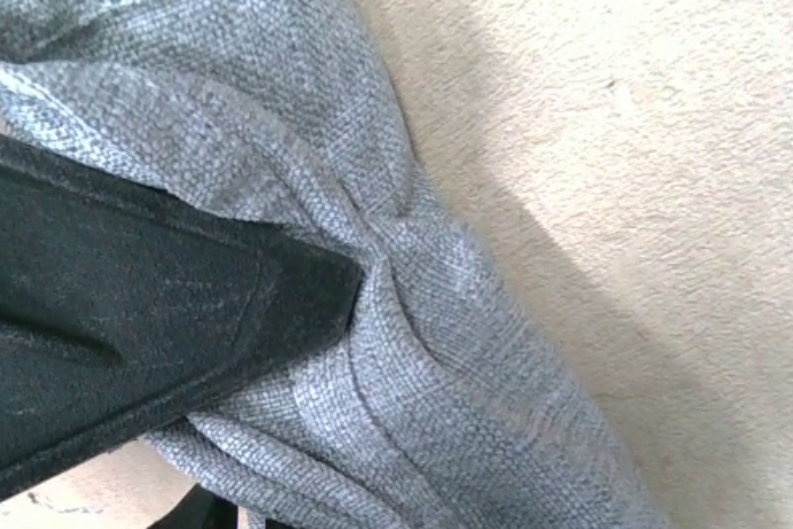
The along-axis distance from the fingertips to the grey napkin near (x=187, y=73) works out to 1.5 centimeters.
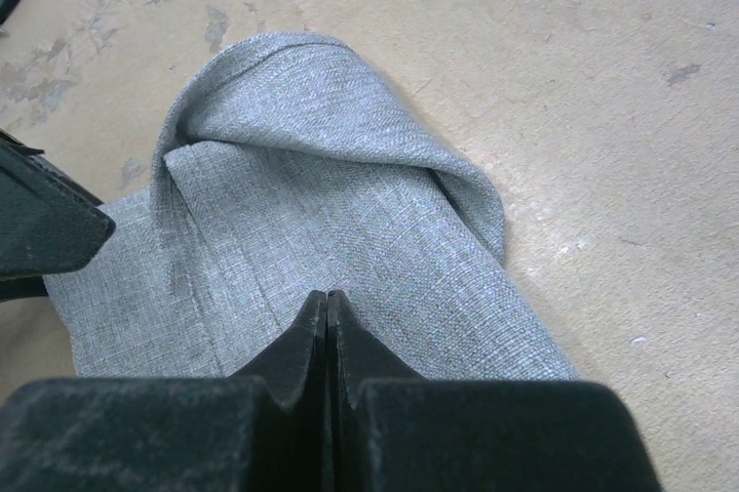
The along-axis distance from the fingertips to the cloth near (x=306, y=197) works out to 3.4 centimeters.
